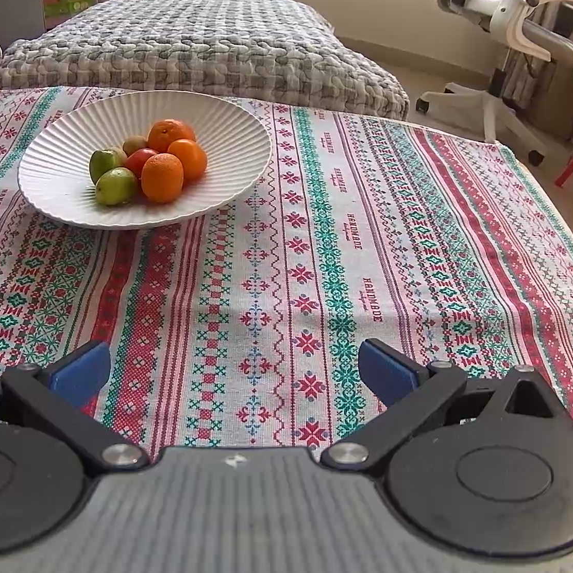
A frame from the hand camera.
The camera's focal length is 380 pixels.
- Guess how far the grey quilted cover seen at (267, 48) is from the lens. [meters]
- around 0.454 m
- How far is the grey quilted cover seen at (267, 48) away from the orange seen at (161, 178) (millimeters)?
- around 301 mm
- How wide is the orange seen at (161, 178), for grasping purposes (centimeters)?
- around 3.2 cm
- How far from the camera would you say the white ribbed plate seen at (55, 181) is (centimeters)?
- around 28.6 cm
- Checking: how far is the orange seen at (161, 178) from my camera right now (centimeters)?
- around 26.8 cm
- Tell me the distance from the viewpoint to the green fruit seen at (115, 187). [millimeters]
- around 270 mm
